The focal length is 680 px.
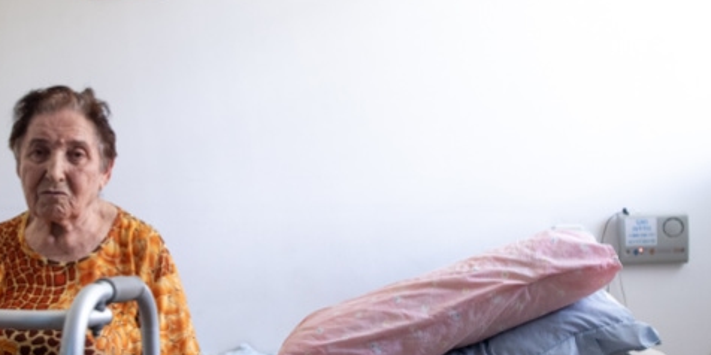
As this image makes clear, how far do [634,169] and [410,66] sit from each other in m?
0.77

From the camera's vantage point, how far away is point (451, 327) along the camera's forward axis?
4.60ft

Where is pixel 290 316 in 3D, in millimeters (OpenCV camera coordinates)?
(-214, 457, 2213)

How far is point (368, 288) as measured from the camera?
86.9 inches

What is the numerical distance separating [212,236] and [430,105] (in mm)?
838

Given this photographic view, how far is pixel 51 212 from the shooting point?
4.20ft

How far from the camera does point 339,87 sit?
2251 millimetres

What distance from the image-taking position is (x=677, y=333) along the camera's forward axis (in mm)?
2177

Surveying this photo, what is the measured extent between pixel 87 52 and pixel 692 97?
1984 millimetres

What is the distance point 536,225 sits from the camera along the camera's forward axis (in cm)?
220

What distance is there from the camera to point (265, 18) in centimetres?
228

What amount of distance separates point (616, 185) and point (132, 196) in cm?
157

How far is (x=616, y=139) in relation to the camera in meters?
2.21

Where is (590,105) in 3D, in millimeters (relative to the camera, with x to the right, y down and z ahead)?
(737, -228, 2224)

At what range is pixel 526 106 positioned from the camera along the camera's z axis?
87.7 inches

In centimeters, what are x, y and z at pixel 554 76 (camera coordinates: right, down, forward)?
(63, -32, 223)

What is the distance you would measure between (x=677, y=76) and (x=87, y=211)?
5.96 ft

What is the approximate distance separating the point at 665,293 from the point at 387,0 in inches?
49.9
